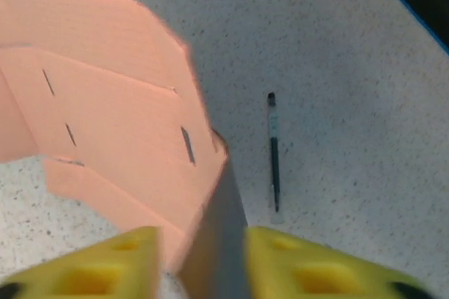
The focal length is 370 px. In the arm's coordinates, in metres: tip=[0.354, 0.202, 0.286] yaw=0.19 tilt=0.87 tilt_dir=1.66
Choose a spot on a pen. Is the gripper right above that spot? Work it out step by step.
Pen: at (274, 151)
Spot straight below the gripper: (167, 259)
Offset right in the picture: about 0.110 m
Offset up in the picture: about 0.106 m
Picture right, in the arm's axes = (cos(yaw), sin(yaw)) = (cos(0.19), sin(0.19)) = (0.982, 0.189)
Picture up, in the arm's axes = (-sin(yaw), cos(yaw)) = (-0.189, 0.982)
Move = offset right * picture right + offset up * picture up = 0.110 * (0.982, 0.189) + 0.106 * (-0.189, 0.982) = (0.088, 0.125) m
New position = tip + move = (0.354, 0.202) + (0.088, 0.125) = (0.442, 0.327) m
Length of the move = sqrt(0.088^2 + 0.125^2) = 0.153 m
Lined up (within 0.02 m)? 0.153 >= 0.02, so no
